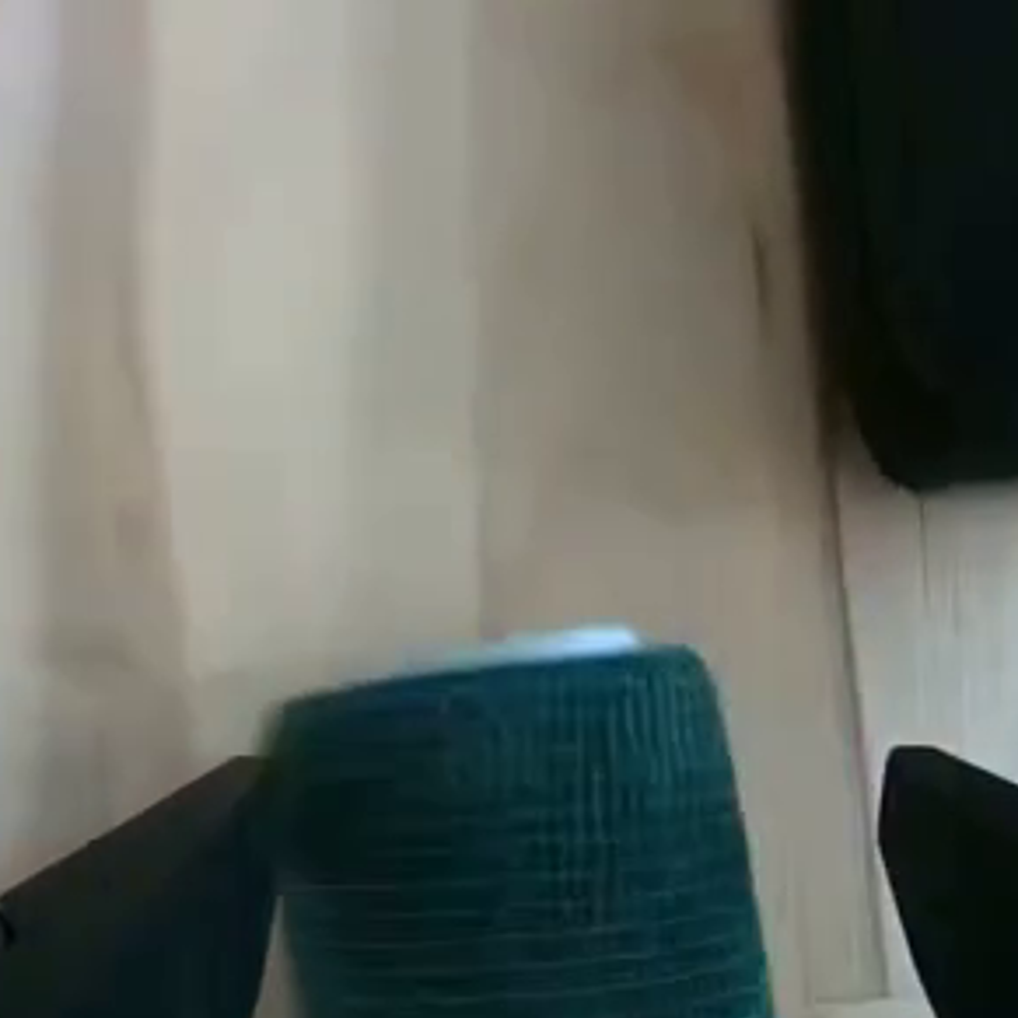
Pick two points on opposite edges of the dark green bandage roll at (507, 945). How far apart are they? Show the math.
True size ≈ 4.6 cm
Endpoints: (295, 980), (758, 905)
Size in the image = √((758 − 295)² + (980 − 905)²) = 469 px
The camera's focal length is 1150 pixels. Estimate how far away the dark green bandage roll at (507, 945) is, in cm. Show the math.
Depth = focal length × true size ÷ size in the image = 1150 × 4.6 ÷ 469 = 11.3 cm
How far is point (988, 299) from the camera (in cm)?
12.9
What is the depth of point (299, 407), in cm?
15.1
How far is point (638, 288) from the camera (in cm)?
16.6
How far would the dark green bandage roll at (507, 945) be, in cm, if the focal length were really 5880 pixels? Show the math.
Depth = focal length × true size ÷ size in the image = 5880 × 4.6 ÷ 469 = 57.7 cm
